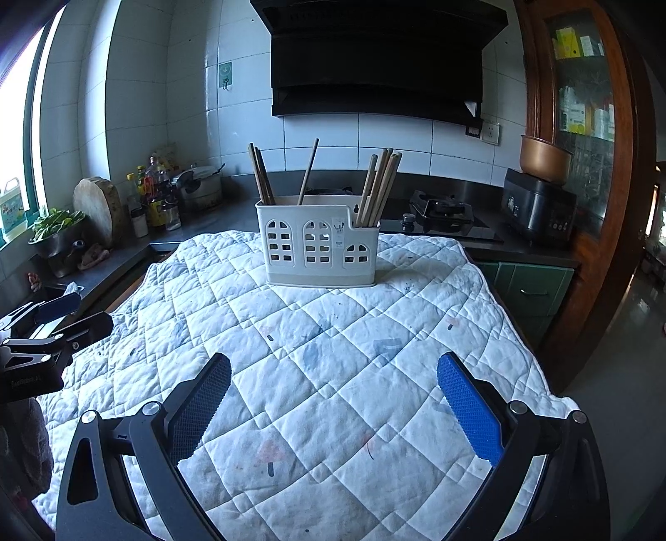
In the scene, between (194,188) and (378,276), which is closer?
(378,276)

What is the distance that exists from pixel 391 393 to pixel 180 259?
55.1cm

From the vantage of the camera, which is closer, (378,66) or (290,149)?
(378,66)

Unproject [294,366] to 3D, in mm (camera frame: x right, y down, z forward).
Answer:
(-44, 99, 291)

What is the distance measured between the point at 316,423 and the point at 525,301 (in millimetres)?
848

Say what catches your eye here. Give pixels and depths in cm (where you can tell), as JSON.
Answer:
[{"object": "gas hob", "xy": [441, 212], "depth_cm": 82.6}, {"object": "white plastic utensil holder", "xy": [319, 246], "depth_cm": 39.7}, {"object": "quilted white cloth", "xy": [316, 375], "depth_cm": 28.1}, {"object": "wooden cabinet", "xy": [583, 125]}, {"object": "black cooker", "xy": [537, 204], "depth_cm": 62.5}]

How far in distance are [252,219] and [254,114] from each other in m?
0.556

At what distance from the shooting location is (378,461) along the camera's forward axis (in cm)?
18.9

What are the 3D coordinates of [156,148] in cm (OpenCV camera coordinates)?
(-86.8, -66.7, 91.4)

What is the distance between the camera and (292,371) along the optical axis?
0.284 m

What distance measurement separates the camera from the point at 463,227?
0.774 metres

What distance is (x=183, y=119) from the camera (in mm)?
933

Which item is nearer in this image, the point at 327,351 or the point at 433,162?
the point at 327,351

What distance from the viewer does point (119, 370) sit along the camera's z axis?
0.255 m

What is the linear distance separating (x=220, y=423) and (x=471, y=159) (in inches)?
50.53

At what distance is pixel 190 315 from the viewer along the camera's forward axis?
37.1 centimetres

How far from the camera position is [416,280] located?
1.471 ft

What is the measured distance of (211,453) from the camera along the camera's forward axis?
0.186 metres
